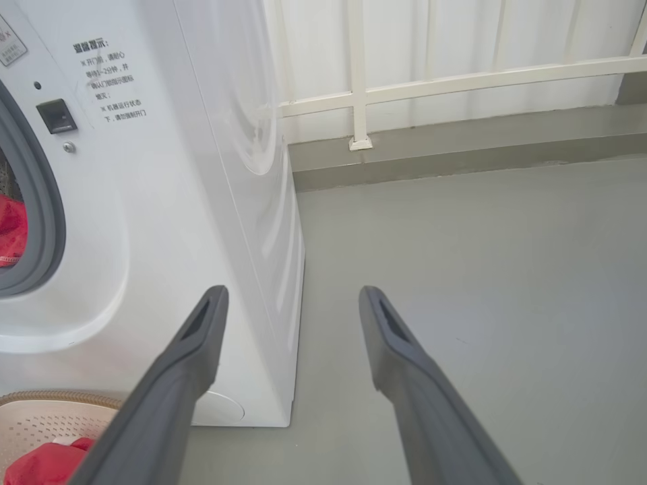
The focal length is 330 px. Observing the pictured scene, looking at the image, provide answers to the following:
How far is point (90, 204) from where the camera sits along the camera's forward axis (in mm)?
248

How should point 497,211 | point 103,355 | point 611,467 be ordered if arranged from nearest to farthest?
point 103,355 < point 611,467 < point 497,211

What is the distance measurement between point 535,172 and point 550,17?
14.94 inches

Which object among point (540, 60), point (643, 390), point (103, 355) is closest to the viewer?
point (103, 355)

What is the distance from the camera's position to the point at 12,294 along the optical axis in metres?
0.321

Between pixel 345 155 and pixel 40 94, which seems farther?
pixel 345 155

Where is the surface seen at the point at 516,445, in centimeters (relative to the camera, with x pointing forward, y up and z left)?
(42.4, -24.6, -23.2)

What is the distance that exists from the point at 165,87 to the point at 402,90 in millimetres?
841

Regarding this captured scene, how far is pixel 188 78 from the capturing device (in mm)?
210

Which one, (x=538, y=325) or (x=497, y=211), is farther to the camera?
(x=497, y=211)

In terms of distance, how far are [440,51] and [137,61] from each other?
91.8 cm

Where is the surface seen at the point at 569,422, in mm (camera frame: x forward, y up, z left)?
(440, -223, -304)

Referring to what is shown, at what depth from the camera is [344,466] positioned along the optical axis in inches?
16.56

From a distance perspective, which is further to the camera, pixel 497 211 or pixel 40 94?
pixel 497 211

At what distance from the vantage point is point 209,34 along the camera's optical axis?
0.253 meters

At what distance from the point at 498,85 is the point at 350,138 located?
40.2cm

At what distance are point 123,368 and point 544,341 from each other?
0.587m

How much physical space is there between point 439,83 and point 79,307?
0.944m

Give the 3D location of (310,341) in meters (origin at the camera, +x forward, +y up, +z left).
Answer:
(0.571, -0.169, 0.023)

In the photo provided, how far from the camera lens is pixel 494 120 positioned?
3.466 ft

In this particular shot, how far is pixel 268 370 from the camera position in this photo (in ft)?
1.178

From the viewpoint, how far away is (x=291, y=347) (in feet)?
1.641

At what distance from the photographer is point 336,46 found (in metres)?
0.863
